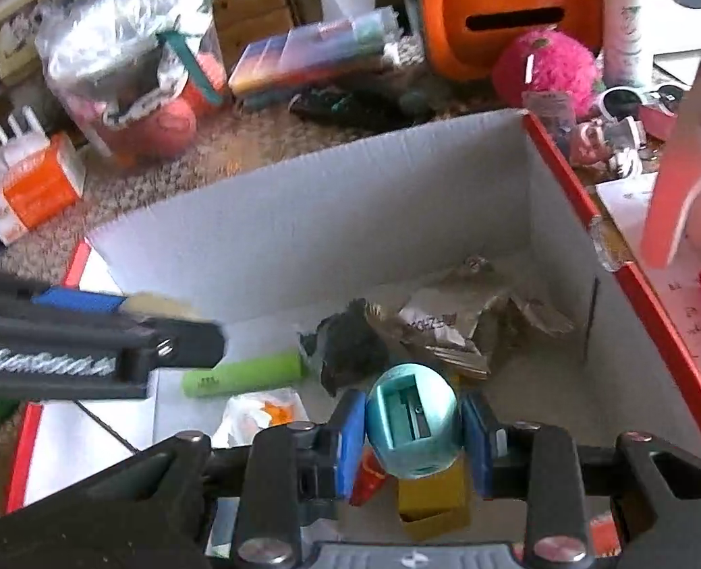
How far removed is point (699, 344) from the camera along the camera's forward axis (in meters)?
0.239

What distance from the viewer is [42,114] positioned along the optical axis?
1.697 metres

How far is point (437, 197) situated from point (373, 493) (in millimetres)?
166

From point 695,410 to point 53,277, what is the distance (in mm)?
540

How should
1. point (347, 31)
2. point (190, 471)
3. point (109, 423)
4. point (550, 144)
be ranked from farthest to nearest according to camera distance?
1. point (347, 31)
2. point (109, 423)
3. point (550, 144)
4. point (190, 471)

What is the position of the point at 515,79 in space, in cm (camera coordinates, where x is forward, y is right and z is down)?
(39.0, 13.7, -17.7)

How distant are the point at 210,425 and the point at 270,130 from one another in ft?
1.126

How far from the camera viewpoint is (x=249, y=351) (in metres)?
0.326

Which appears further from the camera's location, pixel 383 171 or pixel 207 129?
pixel 207 129

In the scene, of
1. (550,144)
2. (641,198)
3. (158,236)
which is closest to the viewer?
(550,144)

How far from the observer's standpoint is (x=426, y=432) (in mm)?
127

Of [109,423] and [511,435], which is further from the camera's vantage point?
[109,423]

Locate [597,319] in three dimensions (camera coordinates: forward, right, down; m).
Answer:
(0.210, 0.112, 0.016)

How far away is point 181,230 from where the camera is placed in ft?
0.944

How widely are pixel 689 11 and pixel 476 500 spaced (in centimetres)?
189.2

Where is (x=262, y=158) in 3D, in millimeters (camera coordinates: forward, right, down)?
(493, -91, -125)

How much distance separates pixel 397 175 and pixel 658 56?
171.3 centimetres

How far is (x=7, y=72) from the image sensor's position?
1.590 m

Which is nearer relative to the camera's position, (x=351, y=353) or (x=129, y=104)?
(x=351, y=353)

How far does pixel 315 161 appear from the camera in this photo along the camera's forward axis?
0.266 metres

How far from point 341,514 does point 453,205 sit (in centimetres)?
18.4

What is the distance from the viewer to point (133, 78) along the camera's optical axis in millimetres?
477

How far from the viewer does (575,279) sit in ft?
0.752
